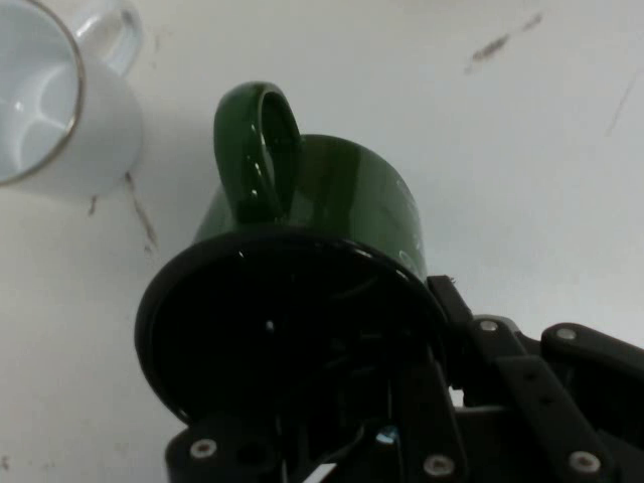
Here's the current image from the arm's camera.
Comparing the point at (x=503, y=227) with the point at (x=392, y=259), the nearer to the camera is the point at (x=392, y=259).
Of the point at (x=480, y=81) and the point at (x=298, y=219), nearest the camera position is the point at (x=298, y=219).
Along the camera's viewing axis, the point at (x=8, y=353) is 32 centimeters out.
